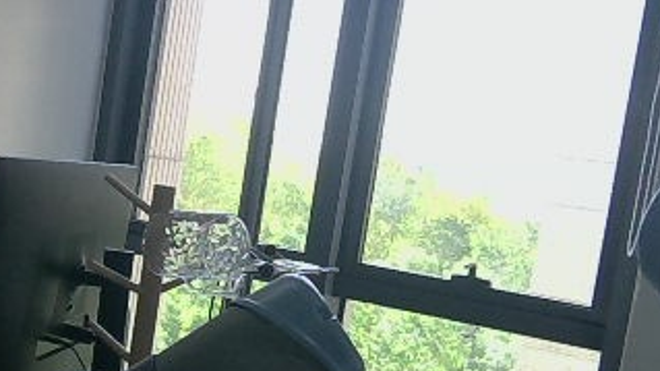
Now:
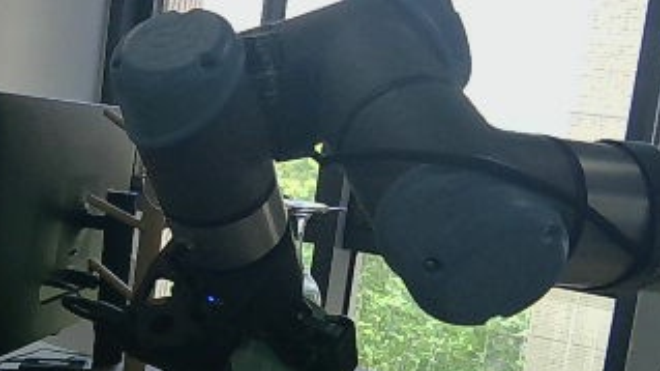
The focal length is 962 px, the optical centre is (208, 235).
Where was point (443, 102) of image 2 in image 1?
moved
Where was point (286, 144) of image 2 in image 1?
moved
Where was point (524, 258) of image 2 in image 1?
moved
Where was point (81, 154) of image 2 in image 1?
[80, 213]
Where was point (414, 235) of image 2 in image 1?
moved
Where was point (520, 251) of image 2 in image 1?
moved
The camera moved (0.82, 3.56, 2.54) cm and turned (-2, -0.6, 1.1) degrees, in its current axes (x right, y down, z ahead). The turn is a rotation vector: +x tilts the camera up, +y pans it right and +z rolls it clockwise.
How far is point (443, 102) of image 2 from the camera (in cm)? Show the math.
Match in image 1: it moved, so can't triangulate
Depth ≈ 51.4 cm
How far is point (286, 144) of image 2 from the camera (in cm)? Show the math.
Match in image 1: it moved, so can't triangulate
Depth ≈ 57.8 cm
